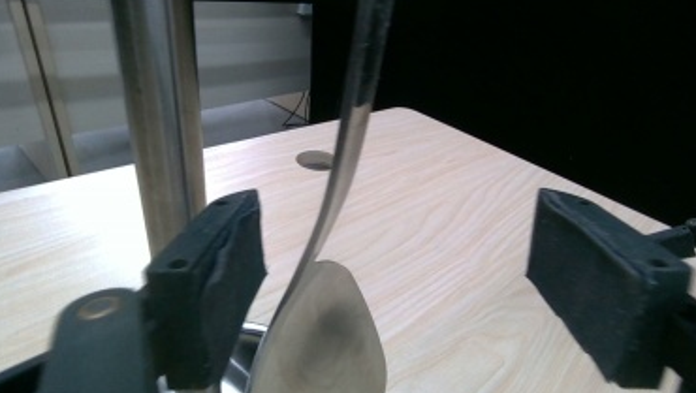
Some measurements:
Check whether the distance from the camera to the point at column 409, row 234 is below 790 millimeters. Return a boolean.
True
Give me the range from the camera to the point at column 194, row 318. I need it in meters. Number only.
0.068
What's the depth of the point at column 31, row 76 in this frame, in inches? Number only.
43.7
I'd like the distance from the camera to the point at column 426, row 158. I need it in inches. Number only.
20.0
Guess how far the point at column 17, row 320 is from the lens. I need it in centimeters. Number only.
25.1
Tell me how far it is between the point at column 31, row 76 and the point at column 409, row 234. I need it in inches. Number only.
48.3
